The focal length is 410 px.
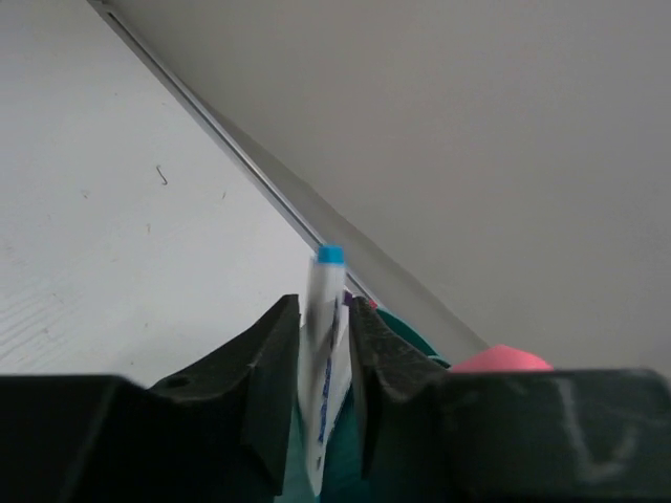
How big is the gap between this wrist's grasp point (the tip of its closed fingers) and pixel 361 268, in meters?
0.337

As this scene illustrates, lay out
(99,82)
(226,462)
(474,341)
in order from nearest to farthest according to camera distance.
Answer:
(226,462), (99,82), (474,341)

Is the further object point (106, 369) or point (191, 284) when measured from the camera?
point (191, 284)

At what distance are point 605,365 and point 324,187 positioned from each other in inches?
15.19

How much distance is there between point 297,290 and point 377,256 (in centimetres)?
15.9

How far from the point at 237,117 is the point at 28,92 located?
222 mm

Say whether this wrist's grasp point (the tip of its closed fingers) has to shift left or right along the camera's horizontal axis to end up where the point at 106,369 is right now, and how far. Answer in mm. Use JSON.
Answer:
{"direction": "left", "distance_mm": 109}

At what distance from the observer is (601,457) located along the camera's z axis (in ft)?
0.099

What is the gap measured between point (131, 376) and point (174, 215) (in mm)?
128

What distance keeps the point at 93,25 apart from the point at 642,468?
464 mm

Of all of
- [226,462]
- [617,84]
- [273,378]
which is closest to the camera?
[226,462]

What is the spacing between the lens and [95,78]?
0.320 metres

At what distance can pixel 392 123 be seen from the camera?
431 mm

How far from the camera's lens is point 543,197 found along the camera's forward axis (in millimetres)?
424

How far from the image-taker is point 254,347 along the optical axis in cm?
9.4

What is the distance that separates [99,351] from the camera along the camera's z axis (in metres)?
0.203

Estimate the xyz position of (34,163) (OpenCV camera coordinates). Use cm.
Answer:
(-17.9, -5.5, 23.8)

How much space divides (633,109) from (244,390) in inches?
18.10

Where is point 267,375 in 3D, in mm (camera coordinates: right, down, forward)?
(-16, 27, 92)

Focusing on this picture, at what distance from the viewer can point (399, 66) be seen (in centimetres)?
41.1

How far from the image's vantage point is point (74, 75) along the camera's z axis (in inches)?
12.02

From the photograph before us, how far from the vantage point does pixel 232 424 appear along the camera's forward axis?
0.205ft

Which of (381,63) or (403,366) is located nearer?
(403,366)

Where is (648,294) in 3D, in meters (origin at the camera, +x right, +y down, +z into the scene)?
(0.338, 0.041, 0.443)

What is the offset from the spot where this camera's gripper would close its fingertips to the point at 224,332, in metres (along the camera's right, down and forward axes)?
(-0.068, 0.033, 0.118)

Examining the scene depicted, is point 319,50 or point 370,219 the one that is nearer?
point 319,50

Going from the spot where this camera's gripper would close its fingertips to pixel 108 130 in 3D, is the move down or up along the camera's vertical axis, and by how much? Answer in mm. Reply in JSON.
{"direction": "up", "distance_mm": 109}
